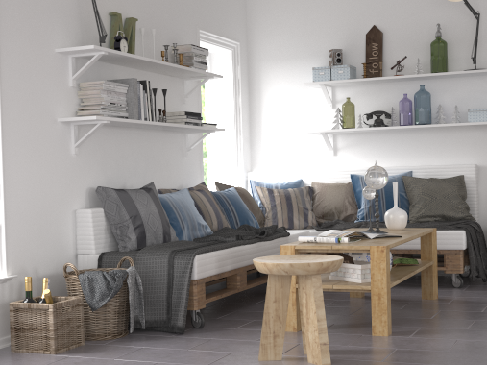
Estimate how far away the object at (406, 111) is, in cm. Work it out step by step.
Endpoints: (405, 94), (406, 125)
Physical size: about 26.0 cm
Size in pixels = sqrt((406 - 405)^2 + (125 - 94)^2) = 31 px
Focal length: about 850 px
Depth = focal length * physical size / size in pixels = 850 * 26.0 / 31 = 712.9 cm
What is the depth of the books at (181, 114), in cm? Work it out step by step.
Endpoints: (165, 113), (201, 115)
Physical size: about 26.6 cm
Size in pixels = sqrt((201 - 165)^2 + (115 - 113)^2) = 36 px
Depth = focal length * physical size / size in pixels = 850 * 26.6 / 36 = 628.1 cm
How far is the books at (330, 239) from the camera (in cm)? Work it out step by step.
Endpoints: (298, 240), (361, 239)
Physical size: about 36.8 cm
Size in pixels = sqrt((361 - 298)^2 + (240 - 239)^2) = 63 px
Depth = focal length * physical size / size in pixels = 850 * 36.8 / 63 = 496.5 cm
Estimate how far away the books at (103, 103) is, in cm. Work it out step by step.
Endpoints: (80, 103), (126, 104)
Physical size: about 28.5 cm
Size in pixels = sqrt((126 - 80)^2 + (104 - 103)^2) = 46 px
Depth = focal length * physical size / size in pixels = 850 * 28.5 / 46 = 526.6 cm
